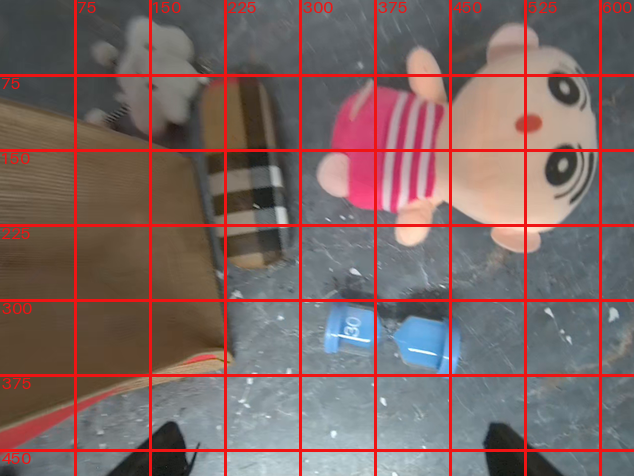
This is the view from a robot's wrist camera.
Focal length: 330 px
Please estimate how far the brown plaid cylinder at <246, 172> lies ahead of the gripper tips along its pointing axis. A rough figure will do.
0.21 m.
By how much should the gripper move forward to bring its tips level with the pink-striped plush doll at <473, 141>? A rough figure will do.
0.15 m.
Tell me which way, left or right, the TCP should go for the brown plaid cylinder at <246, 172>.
Left.
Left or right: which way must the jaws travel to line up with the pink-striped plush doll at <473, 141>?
Right.
